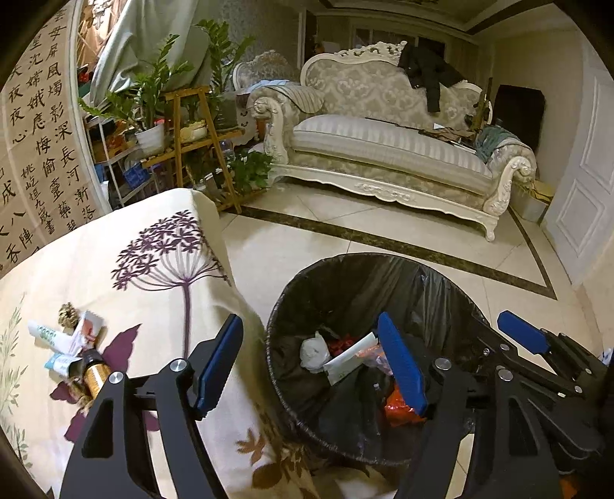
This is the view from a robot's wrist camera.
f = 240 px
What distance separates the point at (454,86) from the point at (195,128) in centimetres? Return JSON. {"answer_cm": 189.3}
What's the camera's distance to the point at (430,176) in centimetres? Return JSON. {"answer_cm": 117.7}
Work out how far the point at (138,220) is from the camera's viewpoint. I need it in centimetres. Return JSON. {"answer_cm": 25.0}
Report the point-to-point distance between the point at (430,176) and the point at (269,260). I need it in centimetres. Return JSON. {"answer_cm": 100.9}
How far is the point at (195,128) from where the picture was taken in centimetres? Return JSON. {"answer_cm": 90.5}
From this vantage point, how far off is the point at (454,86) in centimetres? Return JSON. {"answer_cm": 123.7}
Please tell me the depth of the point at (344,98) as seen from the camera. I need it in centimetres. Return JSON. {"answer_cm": 155.2}
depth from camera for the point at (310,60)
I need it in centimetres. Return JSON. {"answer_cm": 151.9}
